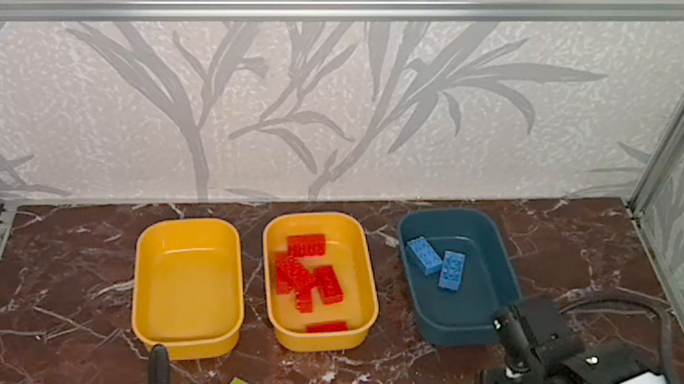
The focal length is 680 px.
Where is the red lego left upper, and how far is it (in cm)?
(326, 278), 109.9 cm
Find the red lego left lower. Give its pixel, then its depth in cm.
(310, 244), 114.6 cm
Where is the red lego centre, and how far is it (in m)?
(286, 266), 1.074 m
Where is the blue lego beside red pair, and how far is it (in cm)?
(430, 261), 112.5 cm
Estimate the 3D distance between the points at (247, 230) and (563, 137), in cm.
56.8
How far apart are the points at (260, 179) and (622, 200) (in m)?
0.665
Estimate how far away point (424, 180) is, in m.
1.240
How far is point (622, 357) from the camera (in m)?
0.607
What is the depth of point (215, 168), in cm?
121.8
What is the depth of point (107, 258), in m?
1.156
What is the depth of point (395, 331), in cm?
105.9
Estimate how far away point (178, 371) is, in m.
1.014
